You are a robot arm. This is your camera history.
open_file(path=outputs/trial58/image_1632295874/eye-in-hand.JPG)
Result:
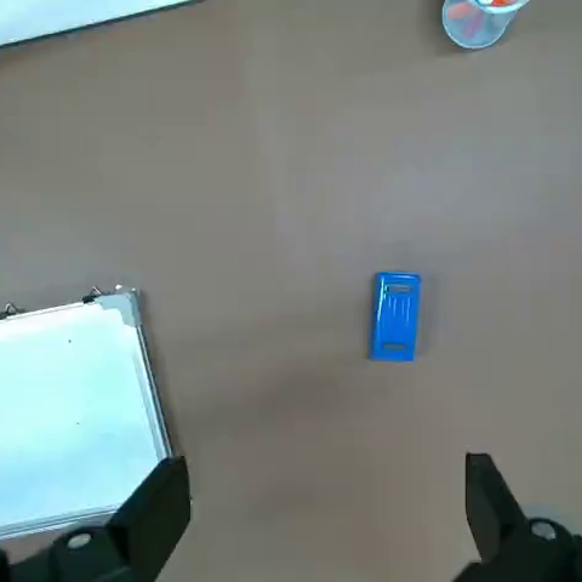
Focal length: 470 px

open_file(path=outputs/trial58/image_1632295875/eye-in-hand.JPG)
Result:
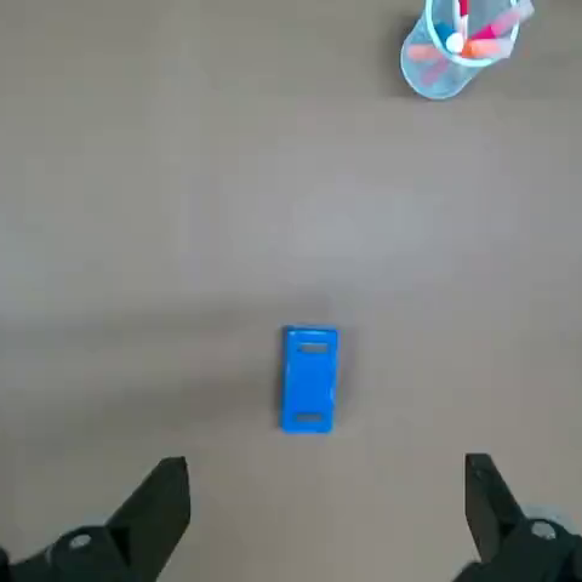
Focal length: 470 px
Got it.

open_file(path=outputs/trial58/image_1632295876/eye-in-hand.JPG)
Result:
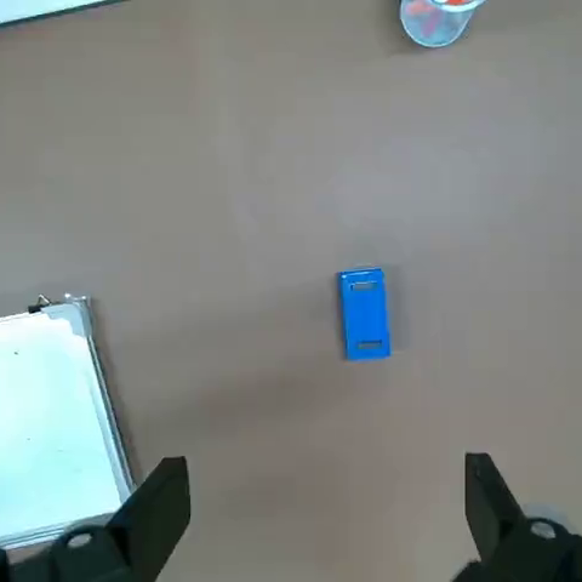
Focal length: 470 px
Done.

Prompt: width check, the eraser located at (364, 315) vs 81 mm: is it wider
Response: No

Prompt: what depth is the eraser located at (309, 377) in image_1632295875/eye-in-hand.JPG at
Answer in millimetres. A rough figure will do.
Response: Around 474 mm.

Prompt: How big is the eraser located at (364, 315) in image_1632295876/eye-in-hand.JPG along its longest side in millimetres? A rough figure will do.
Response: I make the eraser located at (364, 315) in image_1632295876/eye-in-hand.JPG about 109 mm.

